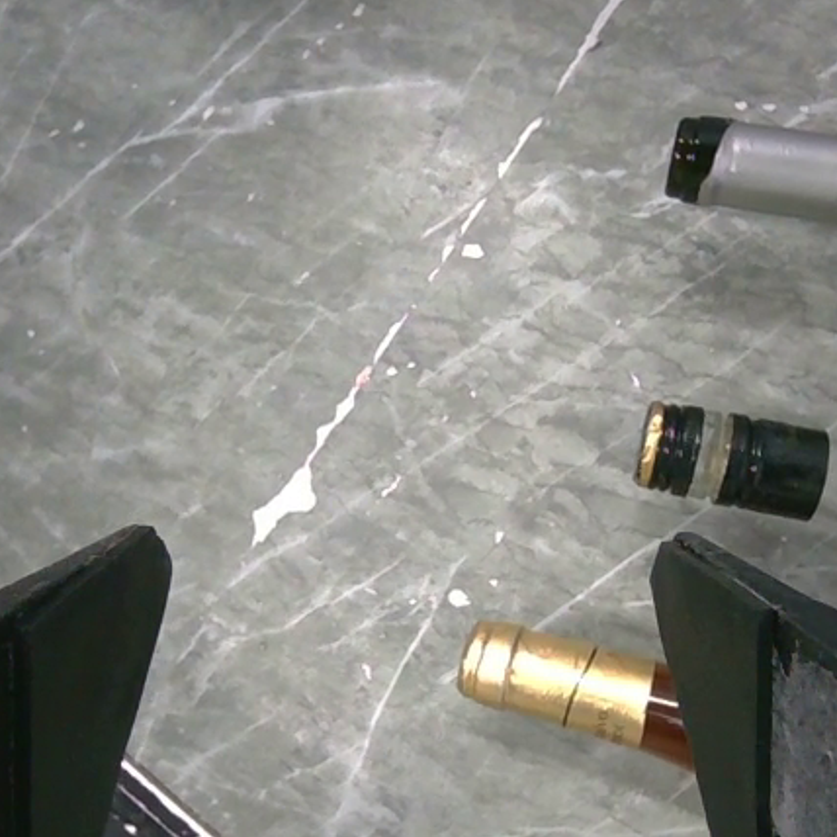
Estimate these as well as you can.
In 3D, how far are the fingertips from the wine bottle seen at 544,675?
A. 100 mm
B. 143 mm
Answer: B
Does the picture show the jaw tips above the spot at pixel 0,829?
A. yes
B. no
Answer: A
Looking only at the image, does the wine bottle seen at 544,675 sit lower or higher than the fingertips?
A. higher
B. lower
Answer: B
